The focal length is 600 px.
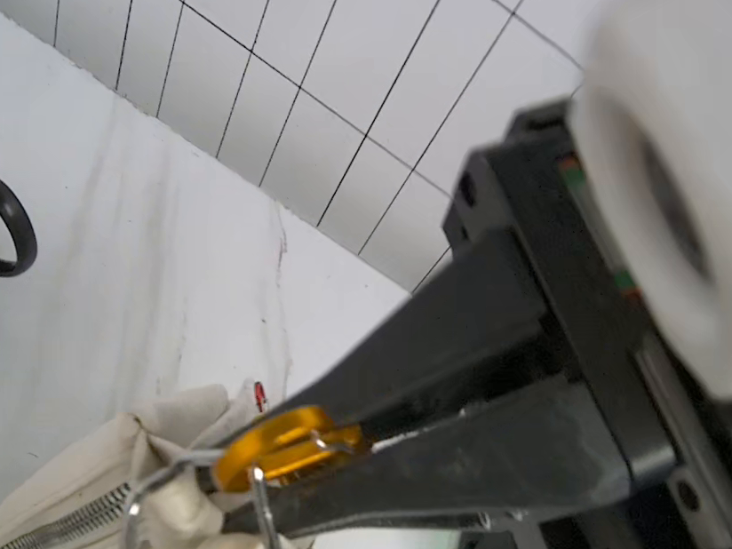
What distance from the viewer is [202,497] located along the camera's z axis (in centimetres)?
12.0

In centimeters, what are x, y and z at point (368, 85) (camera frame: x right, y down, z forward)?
(0.0, -16.7, 61.8)

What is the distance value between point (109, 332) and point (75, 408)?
0.068 m

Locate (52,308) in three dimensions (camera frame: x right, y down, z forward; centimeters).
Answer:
(-23.9, 2.6, 44.0)

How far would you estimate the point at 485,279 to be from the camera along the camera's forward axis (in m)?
0.124

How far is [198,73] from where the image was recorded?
659 mm

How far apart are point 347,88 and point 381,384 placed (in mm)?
540

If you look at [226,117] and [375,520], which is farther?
[226,117]

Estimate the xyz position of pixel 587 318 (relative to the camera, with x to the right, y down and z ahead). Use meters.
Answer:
(0.041, 0.009, 0.117)

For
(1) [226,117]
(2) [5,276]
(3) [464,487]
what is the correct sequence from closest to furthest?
(3) [464,487]
(2) [5,276]
(1) [226,117]

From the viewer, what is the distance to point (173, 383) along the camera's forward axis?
45.5 centimetres

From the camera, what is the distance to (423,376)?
119 mm

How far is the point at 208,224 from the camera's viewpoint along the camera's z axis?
22.95 inches

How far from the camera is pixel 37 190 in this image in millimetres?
502

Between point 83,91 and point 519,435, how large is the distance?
61.7cm

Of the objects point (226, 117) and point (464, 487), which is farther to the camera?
point (226, 117)

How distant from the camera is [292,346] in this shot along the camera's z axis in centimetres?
54.4

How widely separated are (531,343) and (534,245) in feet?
0.059

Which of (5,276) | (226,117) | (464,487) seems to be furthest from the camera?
(226,117)

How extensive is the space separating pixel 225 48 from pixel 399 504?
1.976 ft

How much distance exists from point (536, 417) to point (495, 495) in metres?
0.015

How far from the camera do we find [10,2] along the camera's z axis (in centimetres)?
67.7
